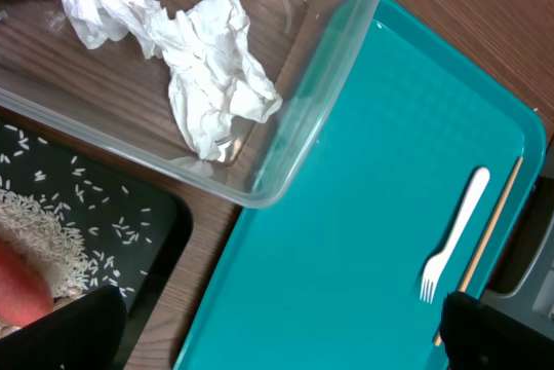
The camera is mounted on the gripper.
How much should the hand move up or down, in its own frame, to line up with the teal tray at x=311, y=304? Down: 17.9 cm
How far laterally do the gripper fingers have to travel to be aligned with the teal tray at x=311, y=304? Right: 2.7 cm
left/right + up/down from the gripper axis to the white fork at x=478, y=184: Right: 21.4 cm, down: 8.7 cm
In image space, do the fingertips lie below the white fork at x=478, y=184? Yes
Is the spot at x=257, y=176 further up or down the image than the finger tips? Up
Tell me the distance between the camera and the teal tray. 33.1 cm
